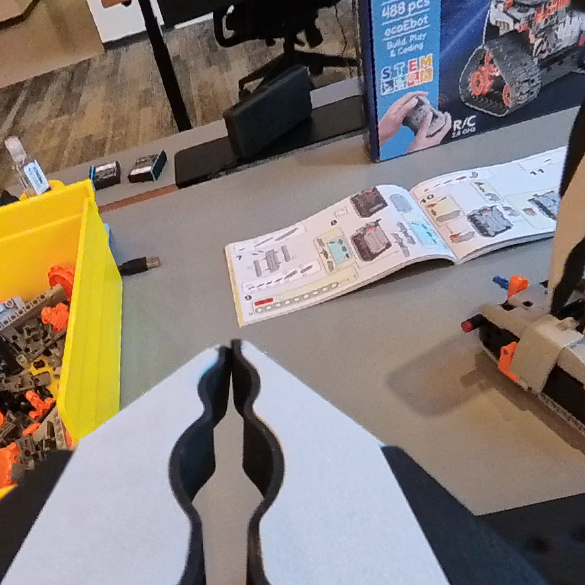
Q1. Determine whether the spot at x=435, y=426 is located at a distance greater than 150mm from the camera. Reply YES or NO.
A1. YES

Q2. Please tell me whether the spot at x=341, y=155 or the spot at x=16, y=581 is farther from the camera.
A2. spot at x=341, y=155

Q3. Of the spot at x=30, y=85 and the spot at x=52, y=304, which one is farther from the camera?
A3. spot at x=30, y=85

